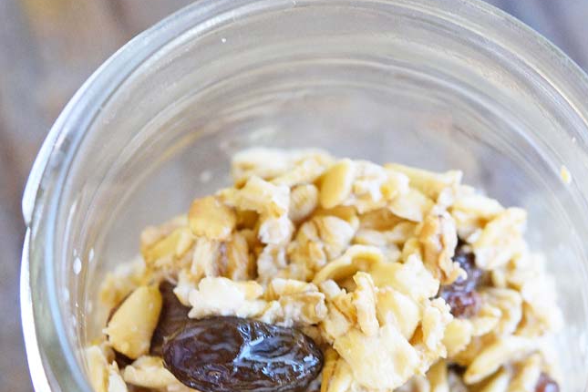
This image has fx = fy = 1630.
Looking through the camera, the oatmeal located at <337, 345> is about 20.0 cm away.
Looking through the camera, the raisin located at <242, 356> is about 19.8 cm away.
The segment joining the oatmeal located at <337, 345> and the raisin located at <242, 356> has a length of 1.2 cm.
